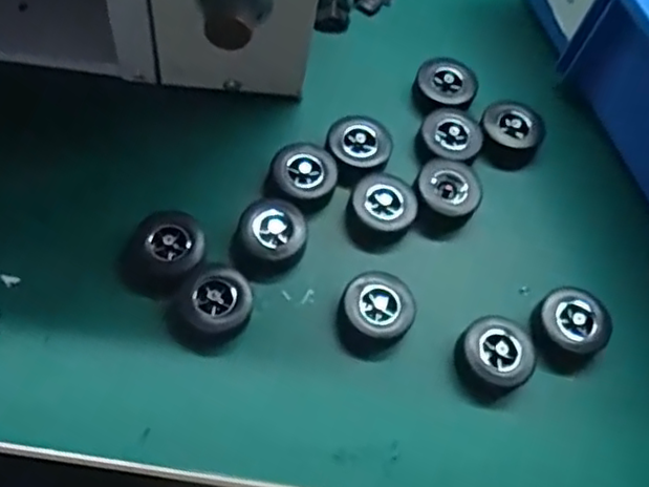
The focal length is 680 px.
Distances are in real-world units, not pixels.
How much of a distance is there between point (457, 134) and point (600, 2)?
10.4cm

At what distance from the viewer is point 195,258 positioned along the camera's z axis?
1.151 feet

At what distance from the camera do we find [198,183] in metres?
0.417

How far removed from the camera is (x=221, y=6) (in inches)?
13.11

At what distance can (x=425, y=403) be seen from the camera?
1.282ft

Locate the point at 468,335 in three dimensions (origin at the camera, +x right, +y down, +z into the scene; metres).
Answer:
(0.073, 0.047, 0.350)

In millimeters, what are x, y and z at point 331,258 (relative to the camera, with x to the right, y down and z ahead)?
(4, 8, 379)

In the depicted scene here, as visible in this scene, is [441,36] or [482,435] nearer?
[482,435]

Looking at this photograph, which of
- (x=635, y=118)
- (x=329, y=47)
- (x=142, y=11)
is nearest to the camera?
(x=142, y=11)

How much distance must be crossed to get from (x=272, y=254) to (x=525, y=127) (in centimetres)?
17.4

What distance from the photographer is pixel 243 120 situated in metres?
0.420

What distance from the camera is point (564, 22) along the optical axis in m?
0.435

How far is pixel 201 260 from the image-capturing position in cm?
35.2

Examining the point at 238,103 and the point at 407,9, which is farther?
the point at 407,9

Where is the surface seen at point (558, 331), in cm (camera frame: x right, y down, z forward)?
(12.0, 4.5, 35.5)

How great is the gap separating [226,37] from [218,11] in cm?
1.3

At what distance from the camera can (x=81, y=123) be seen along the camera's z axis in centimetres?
42.0

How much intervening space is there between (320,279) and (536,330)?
0.118m

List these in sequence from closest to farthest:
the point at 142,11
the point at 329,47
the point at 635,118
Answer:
1. the point at 142,11
2. the point at 635,118
3. the point at 329,47

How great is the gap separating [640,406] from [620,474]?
0.040 meters

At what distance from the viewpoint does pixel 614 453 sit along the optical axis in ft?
1.305

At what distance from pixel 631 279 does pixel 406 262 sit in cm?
13.0
